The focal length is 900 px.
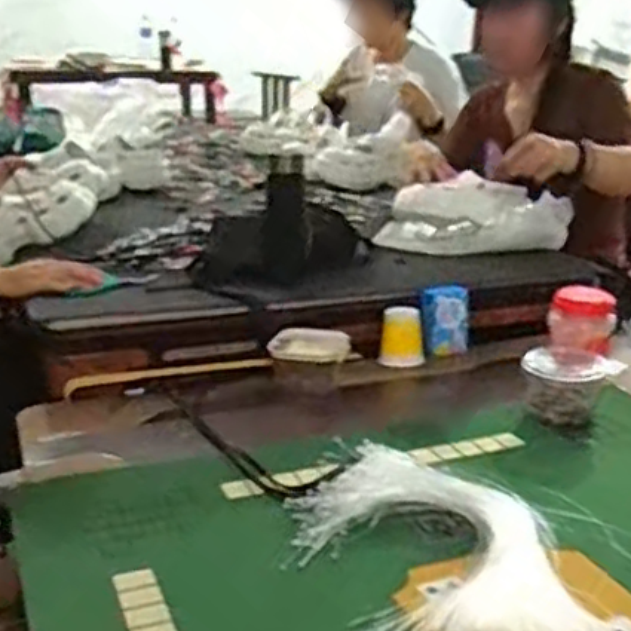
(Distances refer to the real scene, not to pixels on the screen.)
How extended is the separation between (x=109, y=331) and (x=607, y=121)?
1068 millimetres

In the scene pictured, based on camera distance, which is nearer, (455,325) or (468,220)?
(455,325)

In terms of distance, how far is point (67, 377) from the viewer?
1247 mm

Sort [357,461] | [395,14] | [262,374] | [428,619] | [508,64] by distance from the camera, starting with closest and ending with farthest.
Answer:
[428,619], [357,461], [262,374], [508,64], [395,14]

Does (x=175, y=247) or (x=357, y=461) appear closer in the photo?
(x=357, y=461)

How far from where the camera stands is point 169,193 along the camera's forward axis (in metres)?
1.895

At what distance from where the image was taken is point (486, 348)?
4.506ft

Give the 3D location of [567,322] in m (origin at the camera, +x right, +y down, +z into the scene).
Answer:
(0.359, 0.011, 1.273)

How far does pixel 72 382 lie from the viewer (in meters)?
1.244

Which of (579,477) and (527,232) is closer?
(579,477)

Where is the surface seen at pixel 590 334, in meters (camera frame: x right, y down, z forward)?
(0.386, 0.027, 1.258)

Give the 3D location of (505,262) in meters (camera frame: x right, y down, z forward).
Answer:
(0.332, -0.092, 1.577)

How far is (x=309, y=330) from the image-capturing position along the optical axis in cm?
131.8

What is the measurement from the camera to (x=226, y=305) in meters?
1.333

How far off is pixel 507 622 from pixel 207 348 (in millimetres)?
681

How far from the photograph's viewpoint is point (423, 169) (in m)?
1.633

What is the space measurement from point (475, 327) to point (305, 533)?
580 mm

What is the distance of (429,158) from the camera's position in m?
1.626

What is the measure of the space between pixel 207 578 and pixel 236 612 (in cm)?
5.7

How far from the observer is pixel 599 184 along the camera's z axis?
1606mm

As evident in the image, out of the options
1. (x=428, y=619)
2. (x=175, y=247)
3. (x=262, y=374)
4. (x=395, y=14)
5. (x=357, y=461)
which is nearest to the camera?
(x=428, y=619)

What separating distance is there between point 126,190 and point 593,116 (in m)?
0.931

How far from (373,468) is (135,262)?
63.4 centimetres
